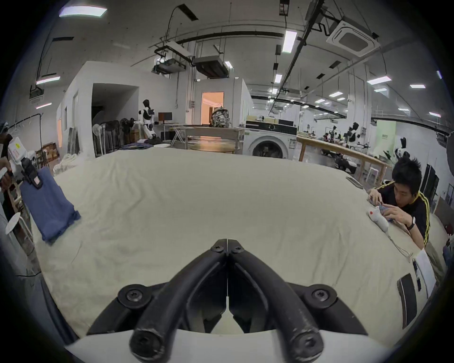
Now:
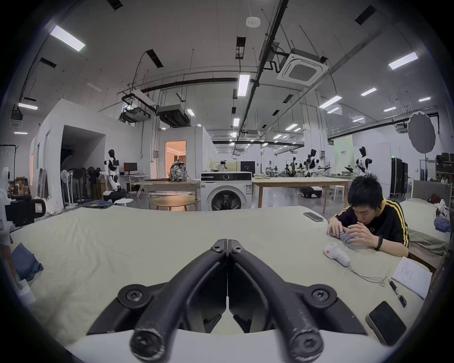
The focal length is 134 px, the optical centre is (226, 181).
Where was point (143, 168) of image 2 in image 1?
[178, 118]
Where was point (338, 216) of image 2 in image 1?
[376, 189]
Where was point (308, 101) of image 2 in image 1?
[356, 72]
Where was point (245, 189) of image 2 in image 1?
[289, 143]
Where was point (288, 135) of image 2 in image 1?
[331, 102]
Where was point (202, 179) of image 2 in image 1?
[247, 126]
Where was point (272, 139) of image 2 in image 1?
[314, 103]
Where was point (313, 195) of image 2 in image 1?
[347, 169]
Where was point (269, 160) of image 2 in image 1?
[308, 124]
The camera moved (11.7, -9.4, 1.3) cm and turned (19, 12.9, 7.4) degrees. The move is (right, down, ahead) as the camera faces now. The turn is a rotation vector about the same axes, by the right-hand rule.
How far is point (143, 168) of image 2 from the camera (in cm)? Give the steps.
In image 1: (178, 118)
Lens distortion: too large to triangulate
Depth by eye ~ 556.2 cm
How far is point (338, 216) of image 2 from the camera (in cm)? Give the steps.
In image 1: (376, 189)
Lens distortion: too large to triangulate
Depth by eye ~ 67.2 cm
